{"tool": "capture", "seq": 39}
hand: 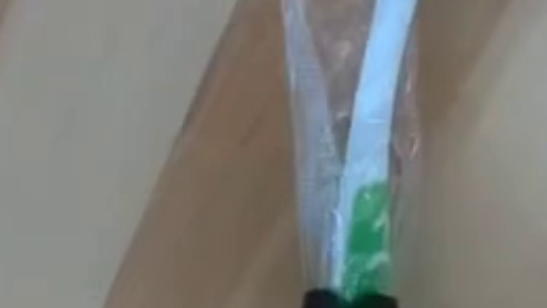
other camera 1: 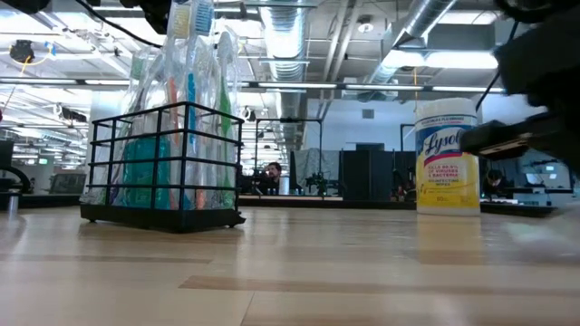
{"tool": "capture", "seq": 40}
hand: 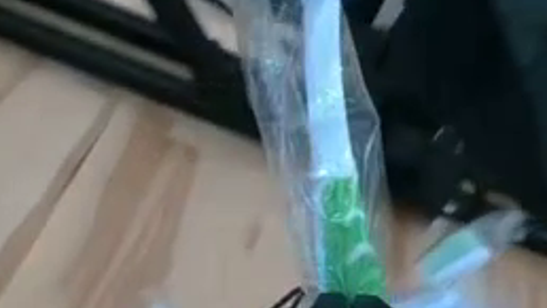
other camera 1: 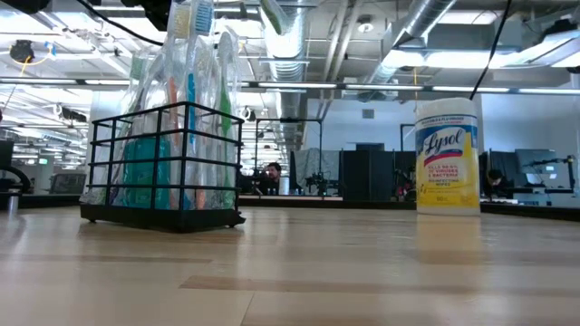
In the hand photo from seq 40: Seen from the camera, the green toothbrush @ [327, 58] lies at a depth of four inches.
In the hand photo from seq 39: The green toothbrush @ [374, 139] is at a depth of four inches.
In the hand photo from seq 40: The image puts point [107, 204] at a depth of eighteen inches.
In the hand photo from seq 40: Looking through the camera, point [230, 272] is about eighteen inches away.
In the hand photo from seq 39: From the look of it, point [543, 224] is four inches from the camera.
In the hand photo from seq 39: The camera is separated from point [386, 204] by four inches.
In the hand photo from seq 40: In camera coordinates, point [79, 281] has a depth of seventeen inches.
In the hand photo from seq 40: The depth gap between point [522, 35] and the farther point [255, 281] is twelve inches.
